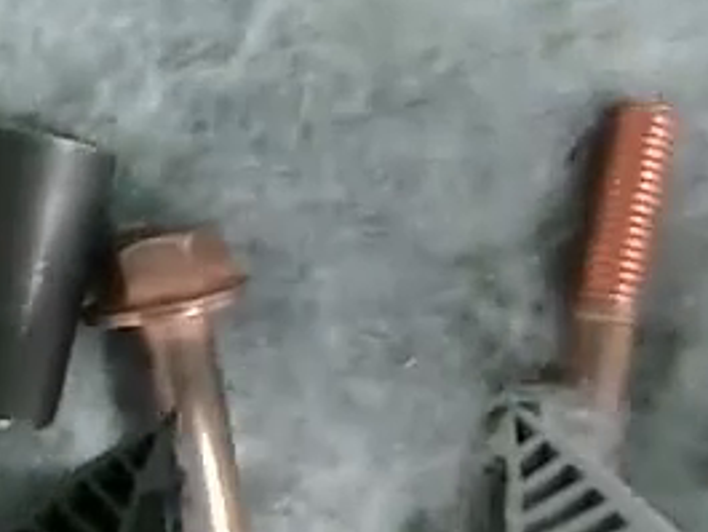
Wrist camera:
**Question:** Let me know the depth of the copper bolt at (204, 527). I need it in millimetres. No need to be exact. Leave out the unit.
**Answer:** 143

**Question:** how far away is the loose black sleeve at (9, 271) from the camera in this shot
I need it in millimetres. No need to be exact. Leave out the unit.
**Answer:** 133

**Question:** What's the depth to pixel (436, 383)? I need it in millimetres. No need to be exact. Leave out the unit.
**Answer:** 156

**Question:** From this vantage point, how far off is pixel (193, 429)? I need it in millimetres. No need to be exact. Leave out the unit.
**Answer:** 143

**Question:** Give me the range from the camera to pixel (153, 169). I need it in millimetres. No need to be exact. Leave out the unit.
**Answer:** 149

